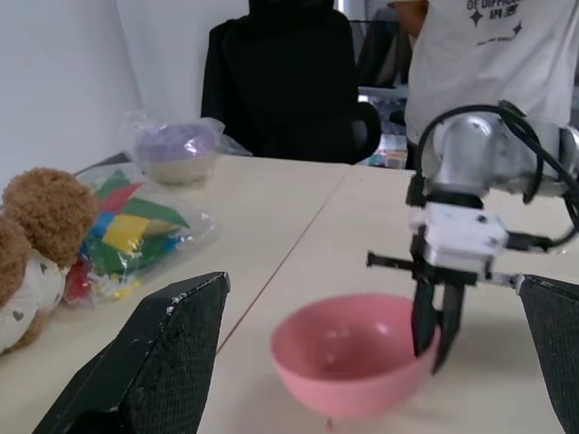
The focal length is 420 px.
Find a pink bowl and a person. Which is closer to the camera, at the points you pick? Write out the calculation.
Pink bowl: pixel (350, 357), depth ~ 33.5 cm
Person: pixel (493, 53), depth ~ 89.7 cm
Depths: 33.5 < 89.7
Answer: pink bowl
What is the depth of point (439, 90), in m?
0.93
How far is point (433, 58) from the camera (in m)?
0.93
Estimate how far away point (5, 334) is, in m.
0.35
